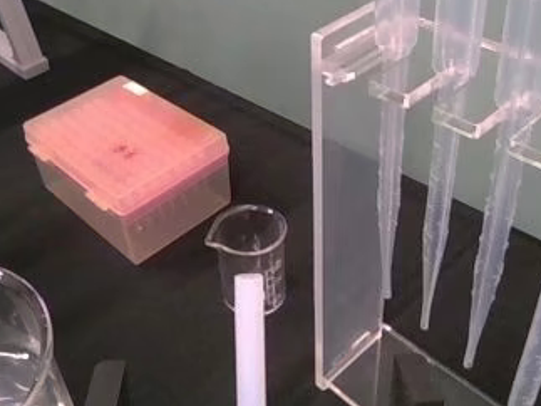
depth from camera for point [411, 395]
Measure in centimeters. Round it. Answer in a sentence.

Point [411, 395] sits 17 cm from the camera.

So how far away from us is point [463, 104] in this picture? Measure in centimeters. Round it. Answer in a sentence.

The camera sees point [463, 104] at a depth of 19 cm.

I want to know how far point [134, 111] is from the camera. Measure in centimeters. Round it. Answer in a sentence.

From the viewpoint of this photo, point [134, 111] is 43 cm away.

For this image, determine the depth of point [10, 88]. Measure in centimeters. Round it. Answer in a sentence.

The depth of point [10, 88] is 56 cm.

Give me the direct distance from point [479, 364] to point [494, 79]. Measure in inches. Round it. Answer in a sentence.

In the real scene, point [479, 364] and point [494, 79] are separated by 7 in, point to point.

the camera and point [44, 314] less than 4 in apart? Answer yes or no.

No

